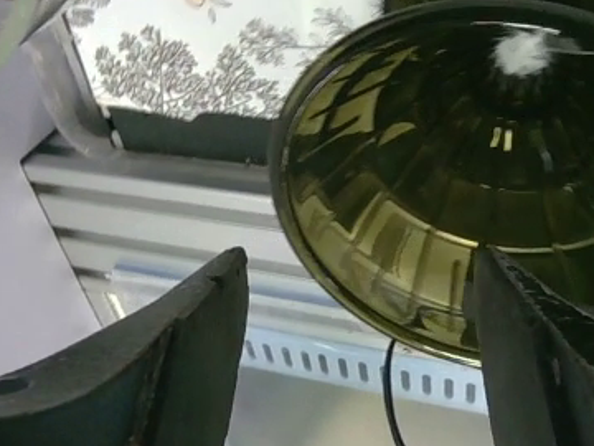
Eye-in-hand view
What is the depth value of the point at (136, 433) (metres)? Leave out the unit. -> 0.079
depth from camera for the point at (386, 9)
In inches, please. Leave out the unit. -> 7.9
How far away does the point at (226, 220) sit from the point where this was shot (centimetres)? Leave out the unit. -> 30.2
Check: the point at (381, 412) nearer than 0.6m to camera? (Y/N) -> Y.
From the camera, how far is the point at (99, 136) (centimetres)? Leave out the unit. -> 31.8
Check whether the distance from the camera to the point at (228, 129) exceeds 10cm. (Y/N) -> Y.
